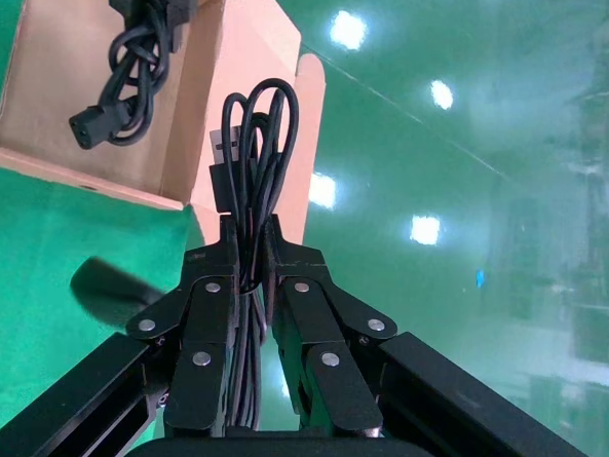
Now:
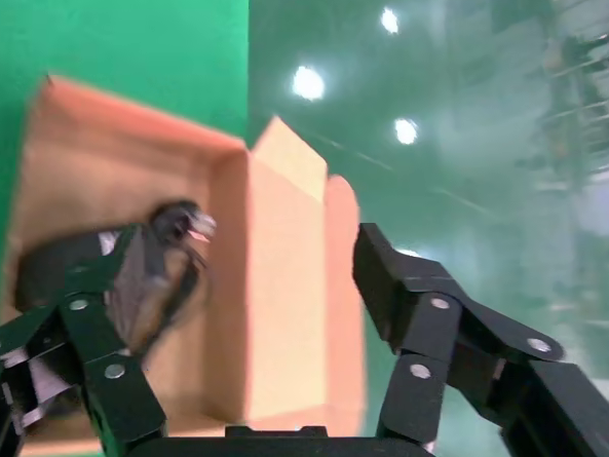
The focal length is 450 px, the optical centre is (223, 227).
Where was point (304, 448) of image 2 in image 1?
on the gripper
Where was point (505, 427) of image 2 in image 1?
on the gripper
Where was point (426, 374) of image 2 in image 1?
on the gripper
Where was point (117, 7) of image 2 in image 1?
out of view
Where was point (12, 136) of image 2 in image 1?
out of view
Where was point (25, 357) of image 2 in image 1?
on the gripper
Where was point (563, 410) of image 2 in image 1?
on the gripper
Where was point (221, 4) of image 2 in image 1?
out of view
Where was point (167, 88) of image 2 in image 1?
out of view
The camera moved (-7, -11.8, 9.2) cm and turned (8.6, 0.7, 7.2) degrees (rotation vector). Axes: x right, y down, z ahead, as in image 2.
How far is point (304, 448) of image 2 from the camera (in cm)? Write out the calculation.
Same point in image 1: it moves with the camera, so can't triangulate
Depth by eye ≈ 6.9 cm
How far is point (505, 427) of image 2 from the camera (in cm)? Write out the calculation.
Same point in image 1: it moves with the camera, so can't triangulate
Depth by eye ≈ 9.8 cm
